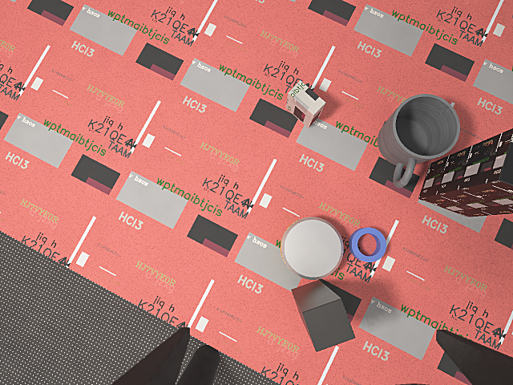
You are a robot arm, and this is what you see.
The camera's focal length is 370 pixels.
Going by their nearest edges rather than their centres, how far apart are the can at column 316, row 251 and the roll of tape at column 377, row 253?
about 1.4 centimeters
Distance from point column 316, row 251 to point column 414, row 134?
about 22.9 centimeters
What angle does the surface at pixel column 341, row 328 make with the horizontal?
about 0 deg
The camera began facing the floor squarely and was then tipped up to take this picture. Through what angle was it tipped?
about 7 deg
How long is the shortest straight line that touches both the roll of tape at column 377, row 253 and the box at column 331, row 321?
about 6.0 centimeters
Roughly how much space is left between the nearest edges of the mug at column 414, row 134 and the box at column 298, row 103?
about 8.7 centimeters
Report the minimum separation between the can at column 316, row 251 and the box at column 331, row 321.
about 0.5 centimeters
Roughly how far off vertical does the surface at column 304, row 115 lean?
about 0 deg
